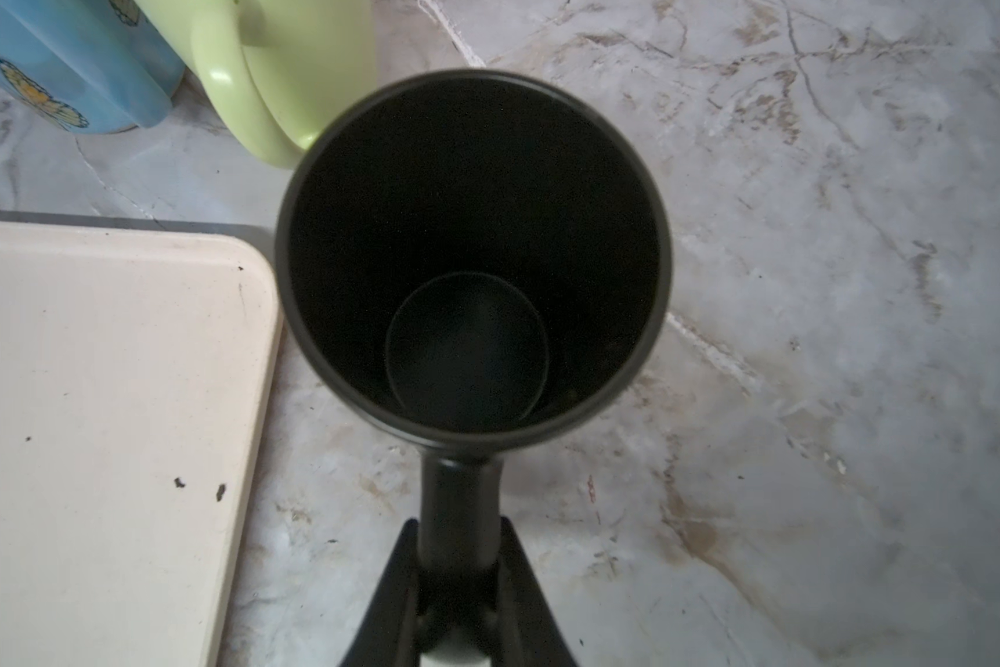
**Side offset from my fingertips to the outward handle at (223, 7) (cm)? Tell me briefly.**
Close to 6.2 centimeters to the left.

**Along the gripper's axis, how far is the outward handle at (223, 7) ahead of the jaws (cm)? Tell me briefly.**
Roughly 7.0 centimeters.

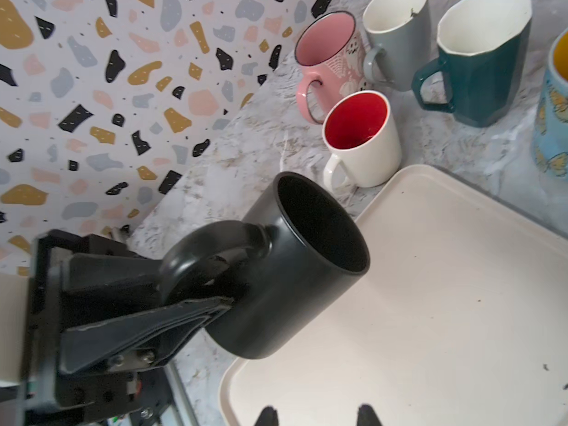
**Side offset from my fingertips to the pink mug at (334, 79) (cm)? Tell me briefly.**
Close to 2.8 centimeters to the right.

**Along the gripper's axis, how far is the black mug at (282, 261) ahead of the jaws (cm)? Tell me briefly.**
Roughly 8.3 centimeters.

